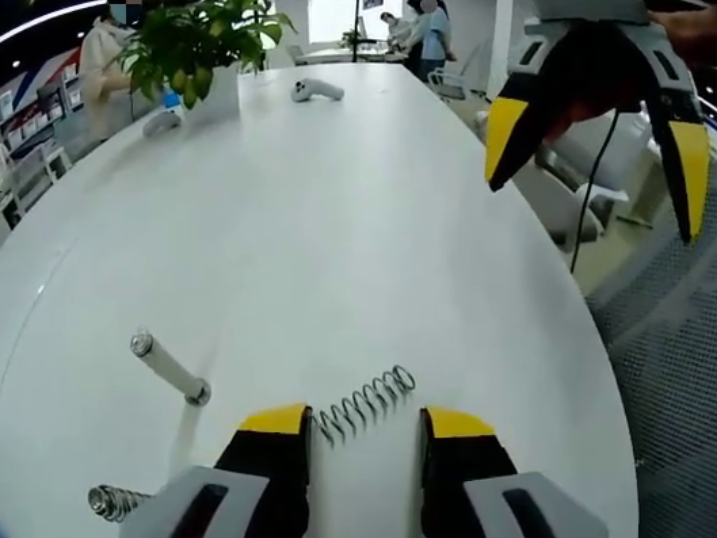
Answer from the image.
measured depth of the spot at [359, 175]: 0.298 m
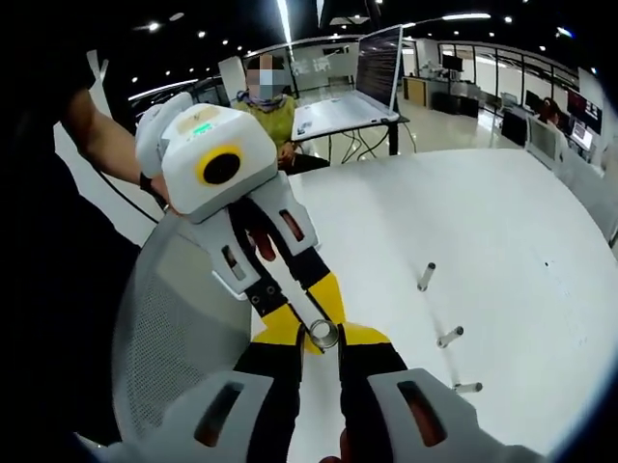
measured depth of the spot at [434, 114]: 3.187 m
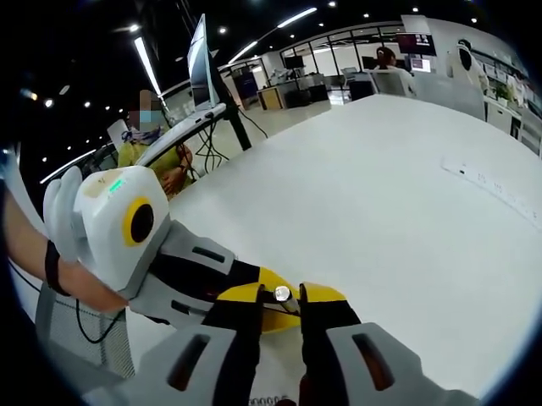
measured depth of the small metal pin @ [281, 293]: 0.105 m
